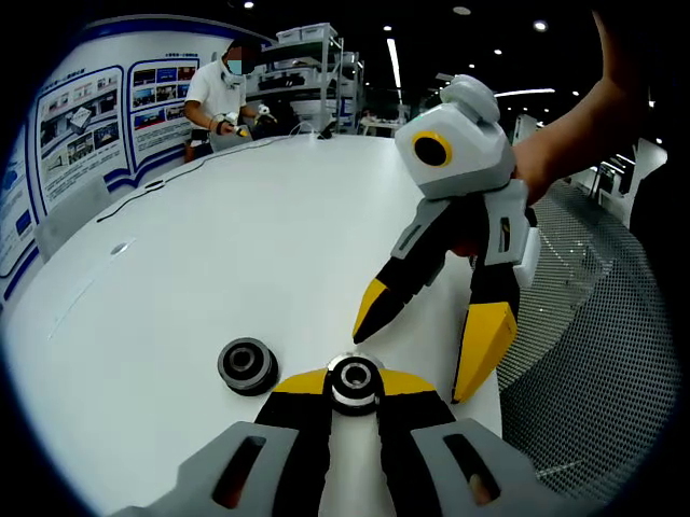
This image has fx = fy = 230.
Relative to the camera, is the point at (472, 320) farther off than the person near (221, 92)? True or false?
False.
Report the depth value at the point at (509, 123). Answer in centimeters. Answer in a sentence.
The point at (509, 123) has a depth from the camera of 411.5 centimeters.
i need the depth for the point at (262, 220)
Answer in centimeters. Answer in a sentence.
The distance from the camera to the point at (262, 220) is 34.2 centimeters.
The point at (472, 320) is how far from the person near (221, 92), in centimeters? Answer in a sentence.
Taking depth into account, the person near (221, 92) and the point at (472, 320) are 169.2 centimeters apart.
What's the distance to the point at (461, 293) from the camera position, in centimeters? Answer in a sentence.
The depth of the point at (461, 293) is 22.6 centimeters.
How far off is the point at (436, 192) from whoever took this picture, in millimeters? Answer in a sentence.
The point at (436, 192) appears at a camera distance of 160 millimeters.
